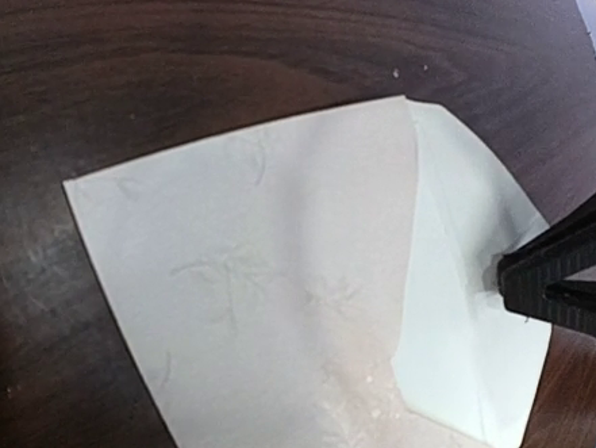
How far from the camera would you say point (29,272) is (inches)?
Roughly 3 in
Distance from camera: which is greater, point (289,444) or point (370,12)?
Point (370,12)
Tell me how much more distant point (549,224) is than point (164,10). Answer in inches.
Roughly 5 in
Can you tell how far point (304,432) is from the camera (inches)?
Roughly 4 in
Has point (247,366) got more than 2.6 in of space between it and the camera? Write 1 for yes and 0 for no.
1
